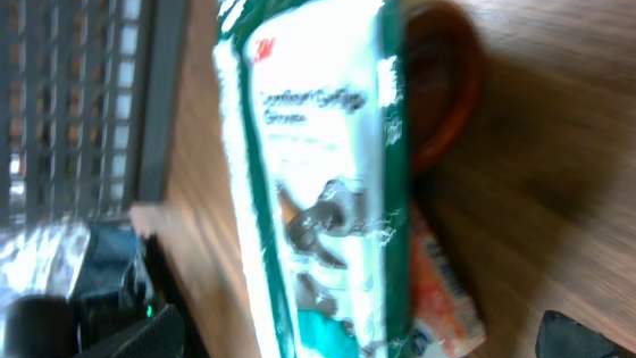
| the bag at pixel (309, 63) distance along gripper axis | 0.047 m. |
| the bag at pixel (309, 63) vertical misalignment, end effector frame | 0.061 m up. |
